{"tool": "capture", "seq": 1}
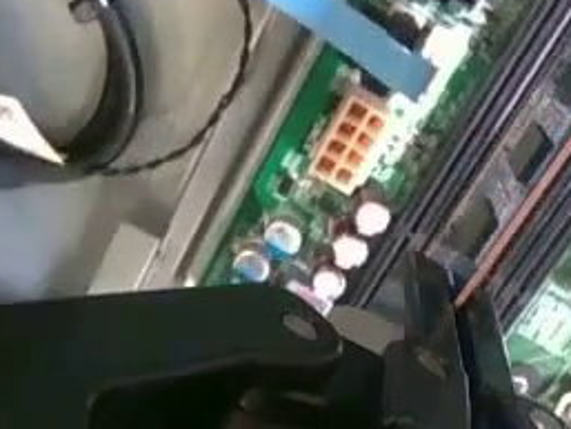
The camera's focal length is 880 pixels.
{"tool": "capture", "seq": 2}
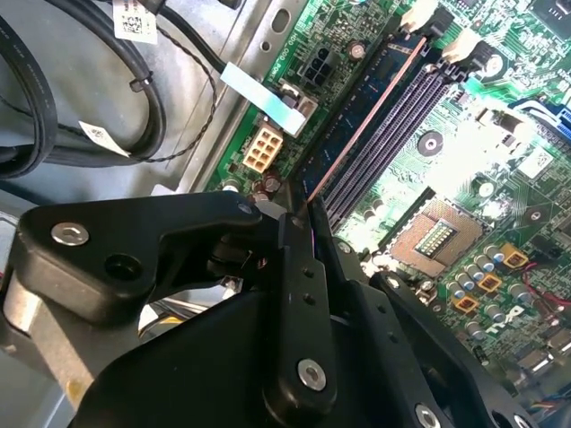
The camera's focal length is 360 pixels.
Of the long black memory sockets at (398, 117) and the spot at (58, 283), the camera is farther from the long black memory sockets at (398, 117).
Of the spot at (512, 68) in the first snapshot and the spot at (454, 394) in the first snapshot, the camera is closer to the spot at (454, 394) in the first snapshot.
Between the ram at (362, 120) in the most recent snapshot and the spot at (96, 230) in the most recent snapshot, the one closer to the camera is the spot at (96, 230) in the most recent snapshot.
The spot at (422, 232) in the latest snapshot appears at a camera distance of 0.186 metres.
